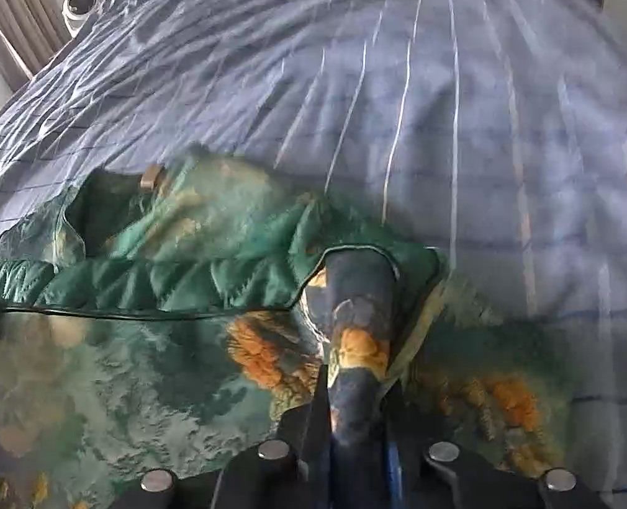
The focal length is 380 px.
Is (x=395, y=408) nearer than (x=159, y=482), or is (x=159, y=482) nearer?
(x=159, y=482)

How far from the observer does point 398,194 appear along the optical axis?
25.7 cm

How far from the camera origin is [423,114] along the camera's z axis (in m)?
0.296

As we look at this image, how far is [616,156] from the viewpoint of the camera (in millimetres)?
216

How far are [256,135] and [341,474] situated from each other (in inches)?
12.37

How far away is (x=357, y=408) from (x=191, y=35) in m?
0.706

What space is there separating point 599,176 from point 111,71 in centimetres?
77.5

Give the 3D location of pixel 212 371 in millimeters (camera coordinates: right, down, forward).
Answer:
(-52, 58, 180)

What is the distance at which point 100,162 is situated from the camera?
40.8cm

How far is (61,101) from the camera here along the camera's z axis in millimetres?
619

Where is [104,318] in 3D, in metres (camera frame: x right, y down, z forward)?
(-0.132, 0.038, 0.210)

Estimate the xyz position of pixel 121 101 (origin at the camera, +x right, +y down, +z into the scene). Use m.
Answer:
(-0.287, -0.226, 0.477)

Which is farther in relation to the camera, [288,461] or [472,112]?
[472,112]

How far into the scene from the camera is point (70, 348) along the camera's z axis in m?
0.202

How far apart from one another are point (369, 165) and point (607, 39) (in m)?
0.429

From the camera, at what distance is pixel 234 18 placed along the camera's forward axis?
59.7cm

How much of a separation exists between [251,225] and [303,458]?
0.594 feet

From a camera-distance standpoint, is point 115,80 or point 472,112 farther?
point 115,80

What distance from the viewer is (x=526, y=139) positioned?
0.823 ft

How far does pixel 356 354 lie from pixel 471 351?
0.085 metres

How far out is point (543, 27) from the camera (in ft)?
1.227

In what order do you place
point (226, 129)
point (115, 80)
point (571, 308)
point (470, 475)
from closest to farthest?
point (470, 475)
point (571, 308)
point (226, 129)
point (115, 80)

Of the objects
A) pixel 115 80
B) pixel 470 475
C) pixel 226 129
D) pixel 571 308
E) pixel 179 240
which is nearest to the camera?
pixel 470 475
